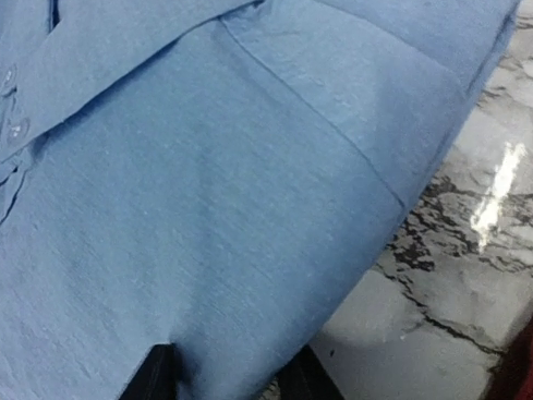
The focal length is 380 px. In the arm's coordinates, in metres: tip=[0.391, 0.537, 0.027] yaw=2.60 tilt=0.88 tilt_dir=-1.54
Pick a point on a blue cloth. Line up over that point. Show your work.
Blue cloth: pixel (188, 135)
Where the gripper would land: (223, 361)
Offset right in the image ~ 0.000 m
Offset up in the image ~ 0.061 m
Image right, in the arm's axes = (cos(yaw), sin(yaw)) = (cos(2.60), sin(2.60)) = (-0.857, 0.516)
Image up, in the arm's axes = (-sin(yaw), cos(yaw)) = (-0.516, -0.857)
Move = offset right * image right + offset up * image up = 0.000 * (-0.857, 0.516) + 0.061 * (-0.516, -0.857) = (-0.031, -0.052) m
New position = tip + move = (0.391, 0.537) + (-0.031, -0.052) = (0.360, 0.485) m
Length of the move = sqrt((-0.031)**2 + (-0.052)**2) = 0.061 m
Lined up to begin with (within 0.02 m)? 0.061 >= 0.02, so no
